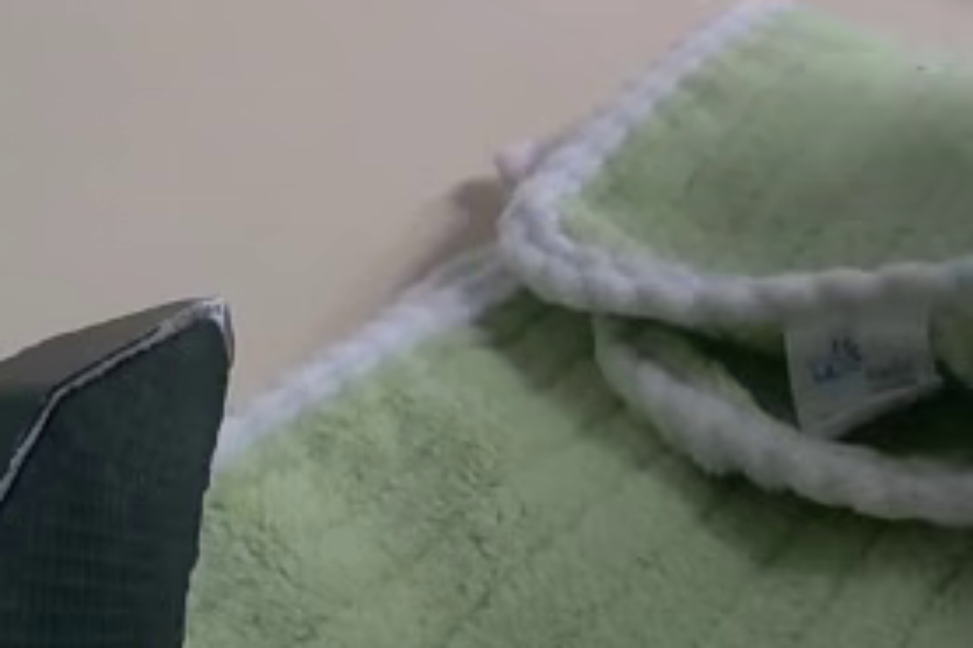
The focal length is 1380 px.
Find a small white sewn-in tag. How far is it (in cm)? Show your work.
Pixel: (855, 362)
Edges: (793, 383), (931, 357)
Apparent span = √((931 - 793)² + (383 - 357)²) = 140 px
True span ≈ 2.3 cm
Distance = focal length × true span / apparent span = 1380 × 2.3 / 140 = 22.7 cm
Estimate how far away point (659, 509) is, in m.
0.210
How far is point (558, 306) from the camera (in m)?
0.246
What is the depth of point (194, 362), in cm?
9.6
